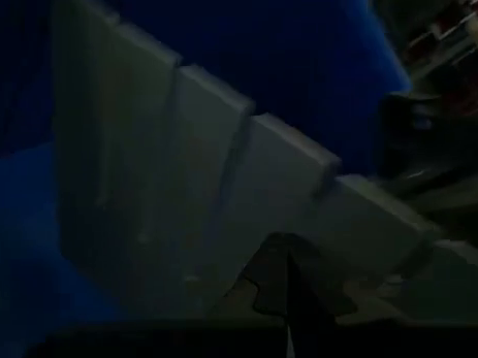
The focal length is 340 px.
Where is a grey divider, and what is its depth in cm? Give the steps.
Position in the image: (368, 230)
Edge pixels: (321, 199), (406, 258)
Size in the image = sqrt((406 - 321)^2 + (258 - 199)^2) = 103 px
Physical size ≈ 3.2 cm
Depth = focal length * physical size / size in the image = 340 * 3.2 / 103 = 10.6 cm
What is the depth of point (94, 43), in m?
0.12
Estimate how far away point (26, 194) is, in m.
0.24
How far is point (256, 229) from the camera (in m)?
0.13
